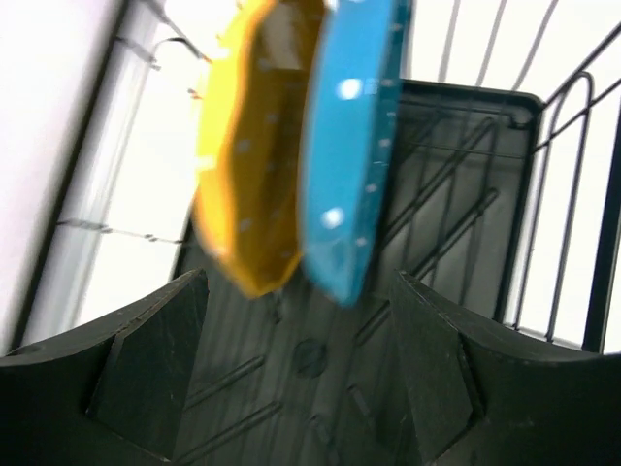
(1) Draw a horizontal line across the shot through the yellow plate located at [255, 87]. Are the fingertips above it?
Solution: No.
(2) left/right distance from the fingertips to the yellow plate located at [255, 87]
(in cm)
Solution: 2.1 centimeters to the left or so.
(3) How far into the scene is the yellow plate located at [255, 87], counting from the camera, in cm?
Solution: 18.7 centimeters.
